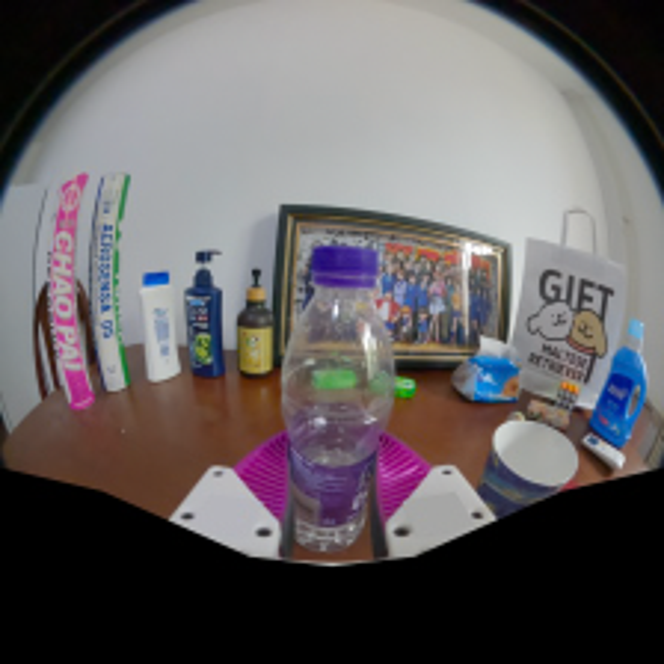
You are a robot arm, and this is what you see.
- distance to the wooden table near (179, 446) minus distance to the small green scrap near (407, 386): -18.7 centimetres.
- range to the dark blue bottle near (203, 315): 42.0 centimetres.
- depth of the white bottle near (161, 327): 39.5 centimetres.
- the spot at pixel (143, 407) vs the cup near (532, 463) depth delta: 15.4 centimetres.
